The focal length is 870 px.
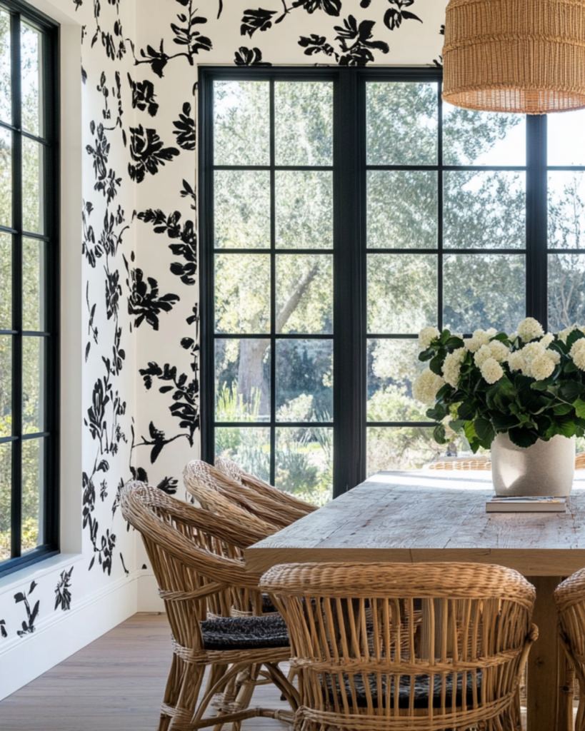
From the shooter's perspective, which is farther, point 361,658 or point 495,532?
point 495,532

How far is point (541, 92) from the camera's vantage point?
3.31 metres

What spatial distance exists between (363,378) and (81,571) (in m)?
1.83

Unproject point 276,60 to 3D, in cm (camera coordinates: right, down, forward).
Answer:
(-9, -169, 482)

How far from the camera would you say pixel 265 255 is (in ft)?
16.2

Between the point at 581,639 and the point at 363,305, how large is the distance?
3.29 m

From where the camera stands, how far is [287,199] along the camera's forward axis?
491 cm

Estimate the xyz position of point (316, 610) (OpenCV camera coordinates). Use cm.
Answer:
(4, 47, 165)

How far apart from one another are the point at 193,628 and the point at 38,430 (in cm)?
184

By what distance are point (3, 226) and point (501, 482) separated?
89.7 inches

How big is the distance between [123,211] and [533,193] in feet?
7.40

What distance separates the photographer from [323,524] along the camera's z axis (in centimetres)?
232

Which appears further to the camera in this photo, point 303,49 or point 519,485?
point 303,49

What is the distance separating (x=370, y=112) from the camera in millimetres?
4891

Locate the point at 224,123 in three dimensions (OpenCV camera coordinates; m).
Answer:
(-0.38, -1.37, 4.91)

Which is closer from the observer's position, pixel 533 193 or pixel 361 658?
pixel 361 658

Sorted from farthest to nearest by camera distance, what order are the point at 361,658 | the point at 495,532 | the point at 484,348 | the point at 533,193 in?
the point at 533,193, the point at 484,348, the point at 495,532, the point at 361,658

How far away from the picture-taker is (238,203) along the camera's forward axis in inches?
194

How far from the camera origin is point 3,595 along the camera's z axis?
132 inches

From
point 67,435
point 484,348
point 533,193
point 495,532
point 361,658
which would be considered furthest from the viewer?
point 533,193

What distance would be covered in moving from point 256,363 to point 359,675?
10.2ft

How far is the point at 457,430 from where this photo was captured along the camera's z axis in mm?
2727

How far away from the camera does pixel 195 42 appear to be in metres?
4.83
